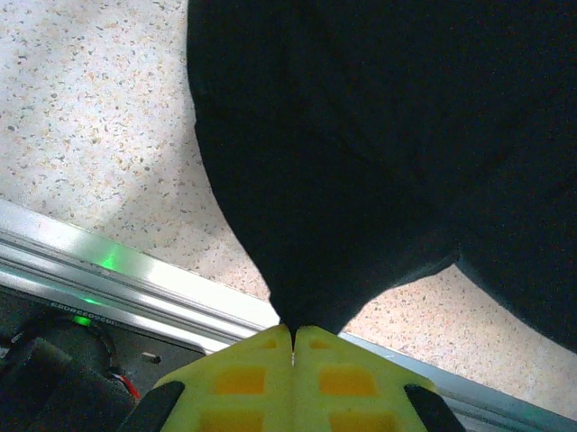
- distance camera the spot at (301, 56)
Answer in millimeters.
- 266 millimeters or so.
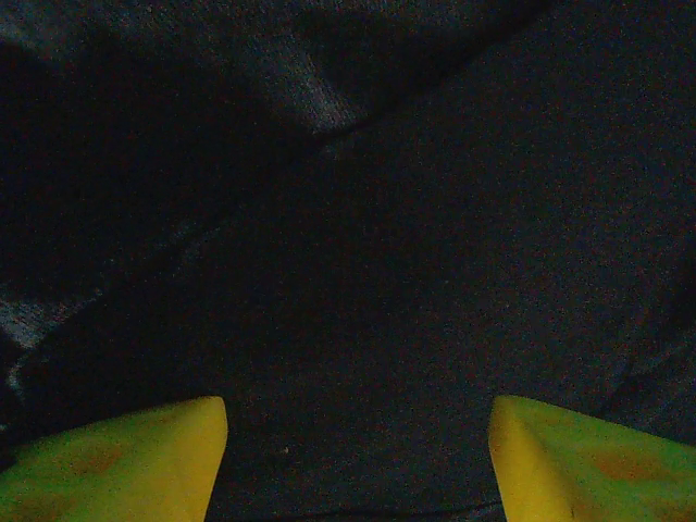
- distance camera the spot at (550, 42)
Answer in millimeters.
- 81 millimeters or so.
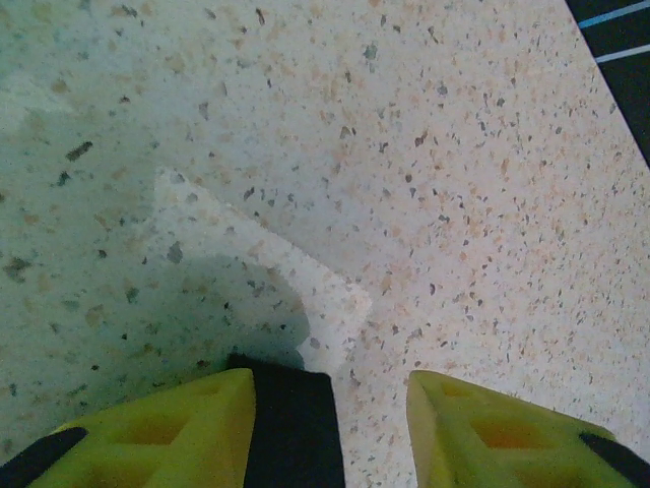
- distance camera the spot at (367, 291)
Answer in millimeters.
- 114 millimeters or so.
